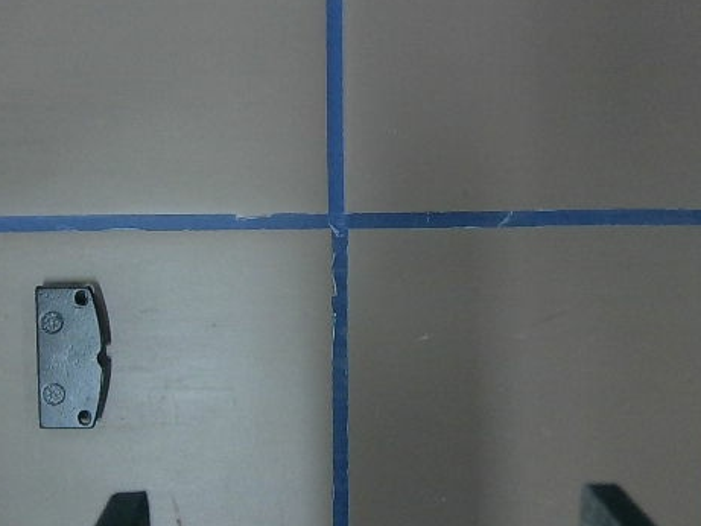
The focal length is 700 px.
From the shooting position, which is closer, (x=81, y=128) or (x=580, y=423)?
(x=81, y=128)

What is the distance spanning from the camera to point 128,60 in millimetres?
419

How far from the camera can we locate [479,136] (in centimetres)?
43.4

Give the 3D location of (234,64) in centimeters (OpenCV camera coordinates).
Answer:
(-7.0, -12.1, 42.3)

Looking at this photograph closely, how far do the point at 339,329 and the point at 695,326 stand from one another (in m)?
0.222

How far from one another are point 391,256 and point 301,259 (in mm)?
56

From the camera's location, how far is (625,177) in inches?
17.36

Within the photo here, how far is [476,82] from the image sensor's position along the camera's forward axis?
0.431 meters

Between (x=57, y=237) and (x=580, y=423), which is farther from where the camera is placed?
(x=580, y=423)

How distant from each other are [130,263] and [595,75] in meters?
0.308

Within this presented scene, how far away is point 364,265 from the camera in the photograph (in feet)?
1.440

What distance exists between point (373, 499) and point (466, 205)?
19.5 cm

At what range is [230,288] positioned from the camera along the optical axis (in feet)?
1.430

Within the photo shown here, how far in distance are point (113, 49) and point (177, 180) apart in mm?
88

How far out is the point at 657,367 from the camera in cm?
45.4

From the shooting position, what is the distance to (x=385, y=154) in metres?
0.433

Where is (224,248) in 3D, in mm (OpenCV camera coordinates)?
(-79, -9, 433)

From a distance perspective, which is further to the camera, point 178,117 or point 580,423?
point 580,423

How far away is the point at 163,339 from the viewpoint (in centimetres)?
43.7

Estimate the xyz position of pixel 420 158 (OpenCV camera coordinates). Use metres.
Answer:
(0.043, -0.064, 0.434)

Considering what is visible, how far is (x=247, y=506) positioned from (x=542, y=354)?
0.210 m
